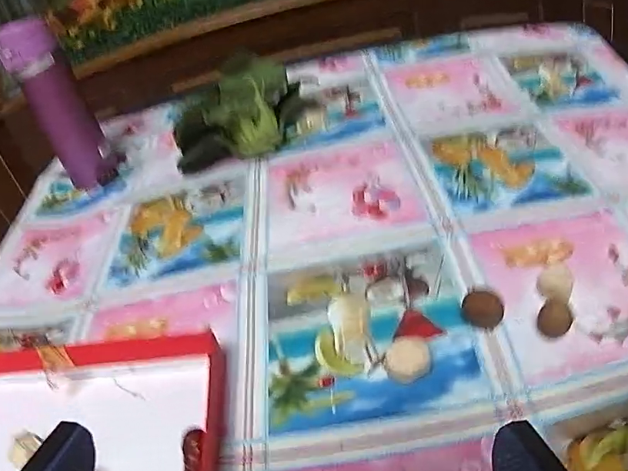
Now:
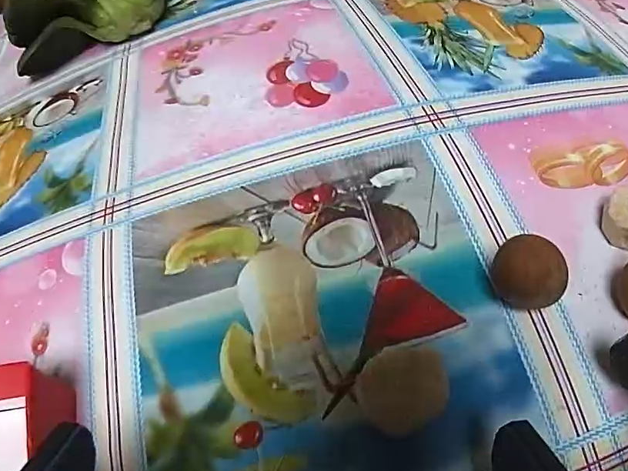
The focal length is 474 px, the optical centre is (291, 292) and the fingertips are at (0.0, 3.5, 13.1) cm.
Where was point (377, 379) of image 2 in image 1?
[396, 357]
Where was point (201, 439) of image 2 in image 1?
[300, 383]
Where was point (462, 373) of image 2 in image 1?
[442, 358]
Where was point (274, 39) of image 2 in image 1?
[358, 171]
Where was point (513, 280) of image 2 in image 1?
[472, 314]
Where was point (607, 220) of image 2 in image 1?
[540, 285]
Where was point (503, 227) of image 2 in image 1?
[477, 289]
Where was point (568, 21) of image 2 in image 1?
[556, 157]
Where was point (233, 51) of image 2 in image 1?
[331, 176]
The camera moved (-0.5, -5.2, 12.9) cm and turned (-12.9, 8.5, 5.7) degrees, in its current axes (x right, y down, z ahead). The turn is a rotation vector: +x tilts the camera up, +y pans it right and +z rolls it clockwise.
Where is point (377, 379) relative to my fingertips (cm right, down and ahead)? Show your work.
Same point in image 1: (396, 357)
Lens distortion: small
Without the rotation = (396, 357) rotated by (12.9, -8.5, -5.7) degrees = (324, 242)
Parallax in y = 242 - 379 = -137 px
Pixels from centre = 242 - 292 = -50 px
Depth = (focal length × move down - pixels from centre × move ahead) / parallax = (474 × (-5.2) - (-50) × 12.9) / (-137) = (-2464.8 - (-645)) / (-137) = -1819.8 / (-137) = 13.3 cm
Right of the camera = (x - centre x) × depth / focal length = (377 - 291) × 13.3 / 474 = 2.4 cm
Down from the camera = (y - centre y) × depth / focal length = (379 - 292) × 13.3 / 474 = 2.4 cm
Offset = (right, down, depth) - fingertips = (2.4, 2.4, 13.3) - (0.0, 3.5, 13.1) = (2.4, -1.1, 0.2) cm
If I closed now, would that point be between the fingertips? maybe
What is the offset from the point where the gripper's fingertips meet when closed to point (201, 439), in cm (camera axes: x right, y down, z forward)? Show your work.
Same point in image 1: (300, 383)
Lens distortion: small
Without the rotation = (300, 383) rotated by (12.9, -8.5, -5.7) degrees = (233, 278)
Parallax in y = 278 - 439 = -161 px
Pixels from centre = 278 - 292 = -14 px
Depth = (focal length × move down - pixels from centre × move ahead) / parallax = (474 × (-5.2) - (-14) × 12.9) / (-161) = (-2464.8 - (-180.6)) / (-161) = -2284.2 / (-161) = 14.2 cm
Right of the camera ≈ -2.8 cm
Down from the camera ≈ 4.6 cm
Offset = (right, down, depth) - fingertips = (-2.8, 4.6, 14.2) - (0.0, 3.5, 13.1) = (-2.8, 1.1, 1.1) cm
If I closed now, would that point be between the fingertips? maybe
